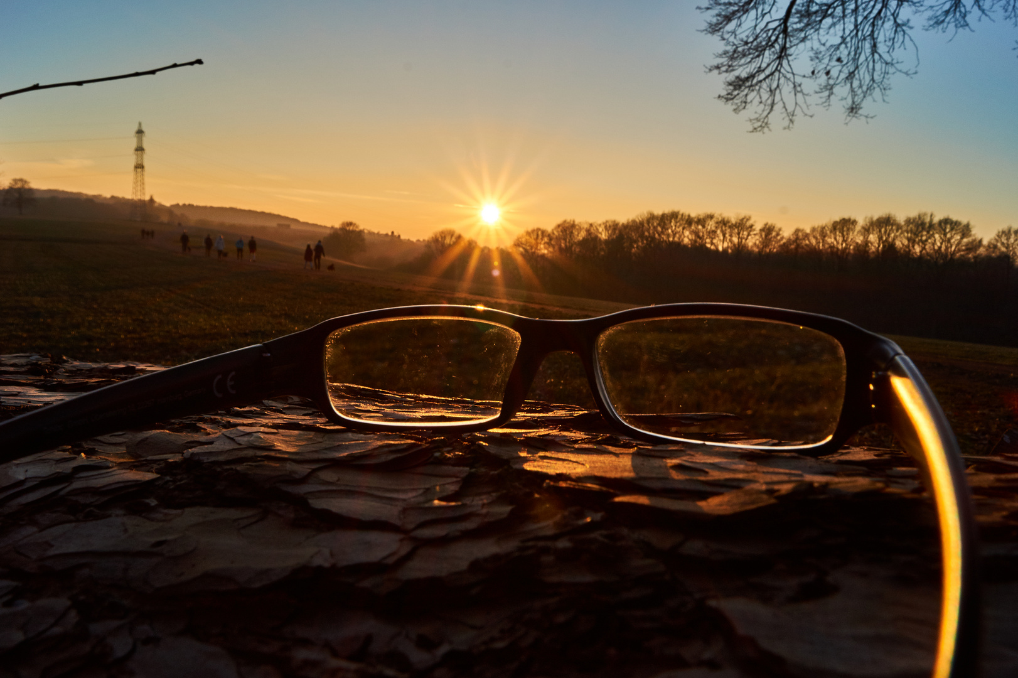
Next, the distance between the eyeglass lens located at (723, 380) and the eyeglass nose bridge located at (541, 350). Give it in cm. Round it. 4
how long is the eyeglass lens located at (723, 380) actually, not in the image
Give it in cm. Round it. 5
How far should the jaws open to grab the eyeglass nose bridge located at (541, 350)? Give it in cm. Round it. 2
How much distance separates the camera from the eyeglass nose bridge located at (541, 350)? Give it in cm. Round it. 13
